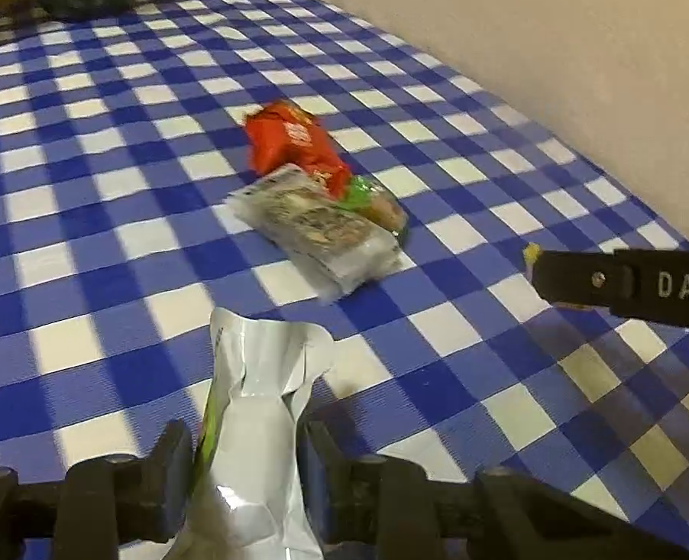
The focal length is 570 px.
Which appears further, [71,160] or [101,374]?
[71,160]

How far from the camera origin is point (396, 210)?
300mm

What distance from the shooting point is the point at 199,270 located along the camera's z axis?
0.888ft

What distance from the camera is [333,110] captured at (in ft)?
1.391

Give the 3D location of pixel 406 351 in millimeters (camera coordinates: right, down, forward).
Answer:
(28, 32, 255)

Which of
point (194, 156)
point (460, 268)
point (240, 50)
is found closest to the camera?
point (460, 268)

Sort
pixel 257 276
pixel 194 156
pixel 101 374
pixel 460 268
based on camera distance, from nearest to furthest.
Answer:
pixel 101 374
pixel 257 276
pixel 460 268
pixel 194 156

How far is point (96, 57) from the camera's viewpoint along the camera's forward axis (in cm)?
44.7

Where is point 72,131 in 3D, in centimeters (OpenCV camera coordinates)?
(-18.3, -10.5, 34.9)

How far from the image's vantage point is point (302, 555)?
0.128m

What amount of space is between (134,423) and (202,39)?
16.37 inches

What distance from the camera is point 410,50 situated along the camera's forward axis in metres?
0.548

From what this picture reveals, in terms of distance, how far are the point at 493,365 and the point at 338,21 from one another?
0.475m

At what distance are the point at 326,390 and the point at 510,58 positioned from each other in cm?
38.7

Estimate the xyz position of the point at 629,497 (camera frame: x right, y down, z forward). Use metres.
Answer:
(0.128, 0.092, 0.213)

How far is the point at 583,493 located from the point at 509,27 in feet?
1.335

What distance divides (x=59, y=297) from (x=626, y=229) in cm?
36.4

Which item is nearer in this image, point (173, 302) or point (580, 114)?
point (173, 302)

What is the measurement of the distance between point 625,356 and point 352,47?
1.311 ft

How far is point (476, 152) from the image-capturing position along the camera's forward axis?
412 millimetres

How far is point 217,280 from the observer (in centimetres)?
26.7

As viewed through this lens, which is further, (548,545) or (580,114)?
(580,114)

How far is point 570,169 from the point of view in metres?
0.421
